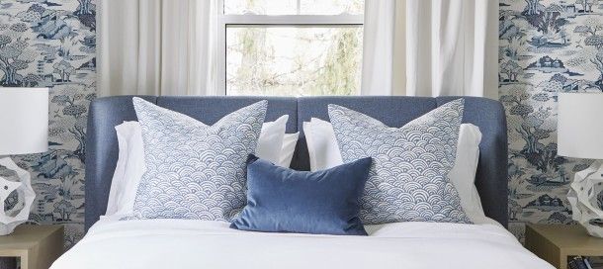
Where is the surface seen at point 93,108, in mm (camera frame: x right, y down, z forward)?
(-928, -117, 3604)

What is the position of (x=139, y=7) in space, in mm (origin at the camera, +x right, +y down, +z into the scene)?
(-773, -607, 3865)

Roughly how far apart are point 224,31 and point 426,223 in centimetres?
153

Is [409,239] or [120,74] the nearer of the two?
[409,239]

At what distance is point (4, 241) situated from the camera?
3312 mm

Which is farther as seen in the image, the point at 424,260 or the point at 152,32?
the point at 152,32

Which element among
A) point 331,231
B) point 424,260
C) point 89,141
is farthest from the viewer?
point 89,141

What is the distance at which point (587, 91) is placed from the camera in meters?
3.91

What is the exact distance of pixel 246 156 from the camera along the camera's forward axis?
3.20m

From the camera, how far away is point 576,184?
3.46 metres

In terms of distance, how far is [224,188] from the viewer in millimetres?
3119

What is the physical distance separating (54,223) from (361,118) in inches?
66.6

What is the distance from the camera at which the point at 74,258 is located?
8.18 feet

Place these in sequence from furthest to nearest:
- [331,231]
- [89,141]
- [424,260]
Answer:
[89,141]
[331,231]
[424,260]

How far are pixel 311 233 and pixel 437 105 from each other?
1.04 m

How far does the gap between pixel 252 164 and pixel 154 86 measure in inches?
39.4

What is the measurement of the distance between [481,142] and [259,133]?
1.01 m

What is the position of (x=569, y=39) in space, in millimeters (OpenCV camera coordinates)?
(1297, -461, 3908)

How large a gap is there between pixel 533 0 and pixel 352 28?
34.9 inches

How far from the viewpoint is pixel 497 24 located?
12.6ft

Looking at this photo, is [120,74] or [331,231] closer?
[331,231]

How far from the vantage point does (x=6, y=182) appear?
341 cm

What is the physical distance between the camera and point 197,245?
2.55 meters
